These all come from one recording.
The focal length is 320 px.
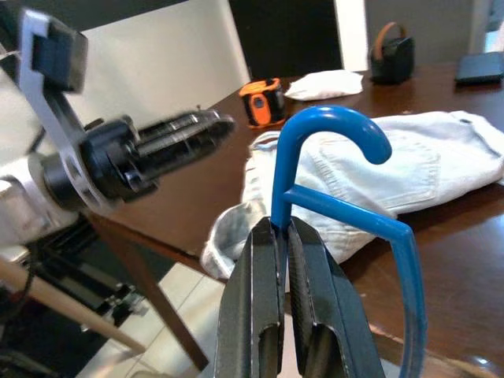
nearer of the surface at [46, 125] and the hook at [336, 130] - the hook at [336, 130]
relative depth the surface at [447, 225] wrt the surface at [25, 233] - 0.067 m
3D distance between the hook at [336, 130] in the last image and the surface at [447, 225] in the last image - 0.274 m
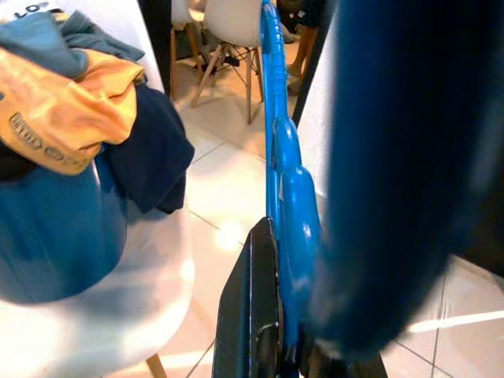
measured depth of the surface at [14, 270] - 0.398 m
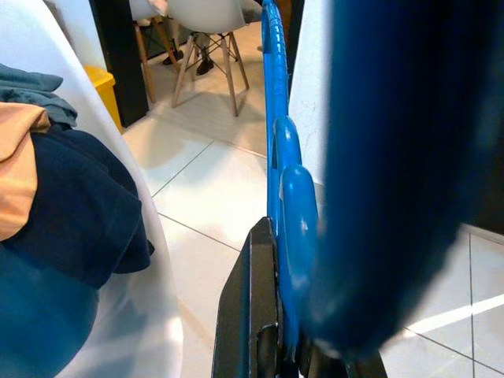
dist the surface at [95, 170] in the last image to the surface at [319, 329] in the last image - 0.266 m
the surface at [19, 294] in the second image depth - 0.438 m
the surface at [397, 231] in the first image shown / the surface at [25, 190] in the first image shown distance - 0.243 m
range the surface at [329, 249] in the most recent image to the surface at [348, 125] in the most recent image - 0.030 m
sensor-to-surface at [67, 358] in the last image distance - 0.418 m
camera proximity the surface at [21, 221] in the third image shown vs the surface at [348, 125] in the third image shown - the surface at [348, 125] in the third image shown
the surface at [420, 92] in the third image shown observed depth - 0.065 m
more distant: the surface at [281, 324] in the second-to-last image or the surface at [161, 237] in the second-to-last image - the surface at [161, 237] in the second-to-last image
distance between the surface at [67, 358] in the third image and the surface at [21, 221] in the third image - 0.297 m
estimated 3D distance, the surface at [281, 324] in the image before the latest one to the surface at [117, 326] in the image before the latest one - 0.488 m
